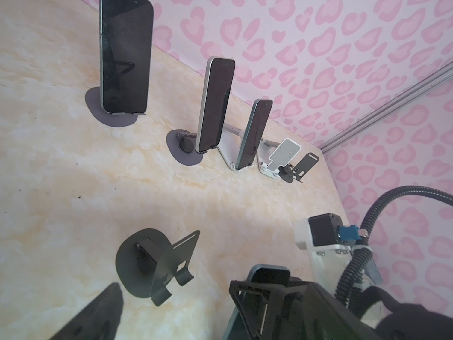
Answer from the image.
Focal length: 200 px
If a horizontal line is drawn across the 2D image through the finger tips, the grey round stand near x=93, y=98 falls above it.
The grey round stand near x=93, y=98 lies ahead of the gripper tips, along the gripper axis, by 306 millimeters.
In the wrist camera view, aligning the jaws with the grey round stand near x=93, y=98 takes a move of 207 millimeters left and 48 millimeters up.
